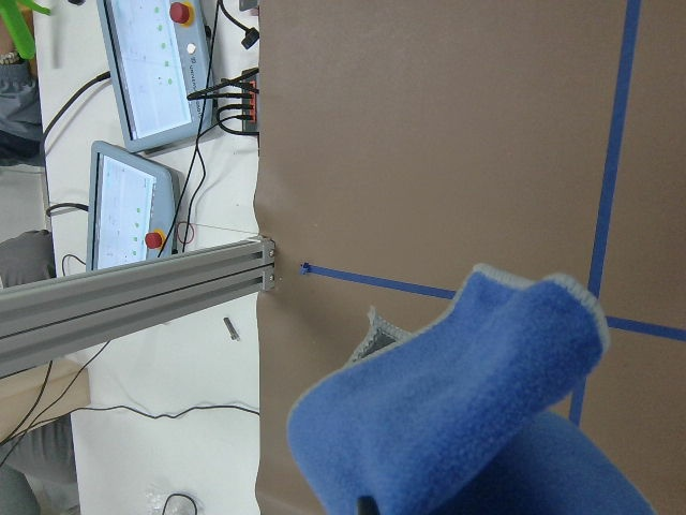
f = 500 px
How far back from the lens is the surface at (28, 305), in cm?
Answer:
Maybe 38.7 cm.
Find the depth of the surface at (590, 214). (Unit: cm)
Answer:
Roughly 44.7 cm.
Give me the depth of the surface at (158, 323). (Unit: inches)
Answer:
It's 19.6 in away.
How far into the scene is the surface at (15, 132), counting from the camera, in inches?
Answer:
That's 44.1 in.
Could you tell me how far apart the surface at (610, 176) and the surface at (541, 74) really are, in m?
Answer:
~0.110 m
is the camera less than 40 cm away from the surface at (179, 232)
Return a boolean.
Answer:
False
